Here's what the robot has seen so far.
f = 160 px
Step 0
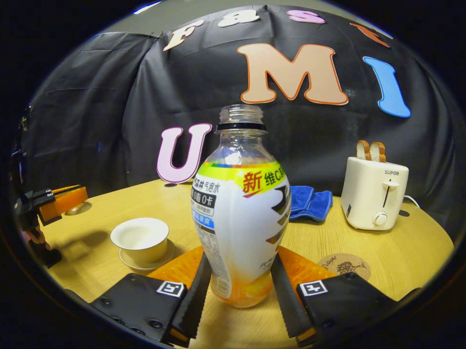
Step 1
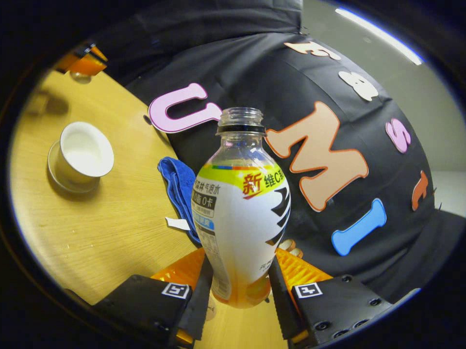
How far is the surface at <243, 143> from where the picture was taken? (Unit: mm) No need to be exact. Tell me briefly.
Depth: 92 mm.

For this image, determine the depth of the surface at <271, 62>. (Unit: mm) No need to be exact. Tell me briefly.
Roughly 661 mm.

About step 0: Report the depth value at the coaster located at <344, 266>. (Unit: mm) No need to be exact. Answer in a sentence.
It's about 166 mm away.

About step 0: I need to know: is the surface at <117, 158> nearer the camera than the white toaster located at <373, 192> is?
no

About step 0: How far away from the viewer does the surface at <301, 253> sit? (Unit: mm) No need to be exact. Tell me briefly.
Depth: 234 mm.

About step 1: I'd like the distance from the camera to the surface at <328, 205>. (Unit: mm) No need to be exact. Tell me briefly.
Maybe 560 mm.

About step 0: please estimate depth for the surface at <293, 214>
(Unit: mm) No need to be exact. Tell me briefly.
About 375 mm from the camera.

